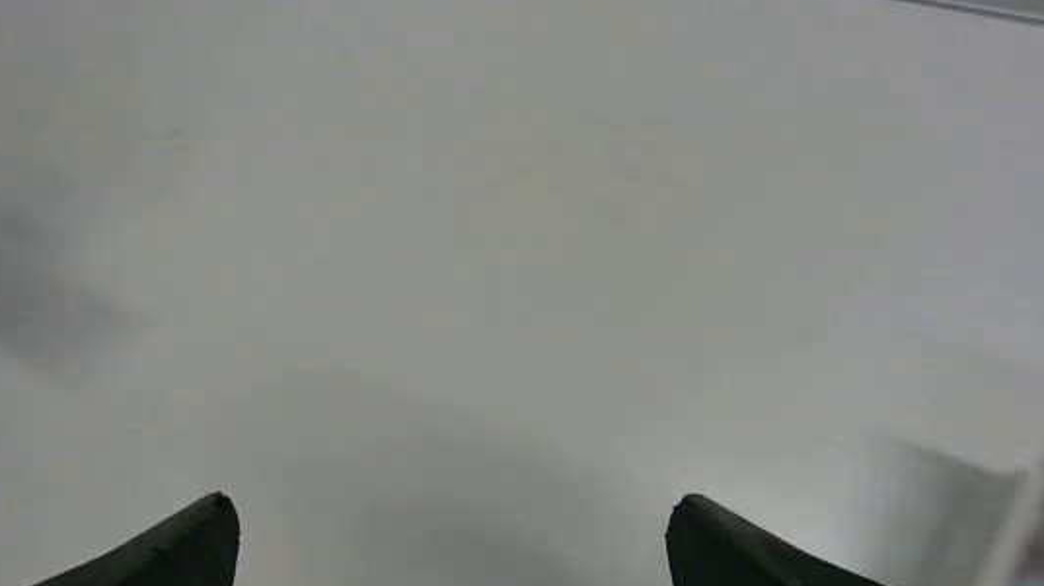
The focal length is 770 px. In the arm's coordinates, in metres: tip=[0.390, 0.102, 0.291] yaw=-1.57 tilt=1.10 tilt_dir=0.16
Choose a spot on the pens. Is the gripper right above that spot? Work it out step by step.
Pens: pixel (1043, 575)
Spot straight below the gripper: (614, 549)
Offset right in the picture ~ 0.208 m
Offset up in the picture ~ -0.016 m
Picture right, in the arm's axes = (cos(yaw), sin(yaw)) = (cos(-1.57), sin(-1.57)) = (0.001, -1.000)
Picture up, in the arm's axes = (-sin(yaw), cos(yaw)) = (1.000, 0.001)
Move = offset right * picture right + offset up * picture up = 0.208 * (0.001, -1.000) + (-0.016) * (1.000, 0.001) = (-0.016, -0.208) m
Target = tip + move = (0.390, 0.102) + (-0.016, -0.208) = (0.374, -0.106) m
Length of the move = sqrt((-0.016)**2 + (-0.208)**2) = 0.209 m
Lined up (within 0.02 m)? 0.209 >= 0.02, so no
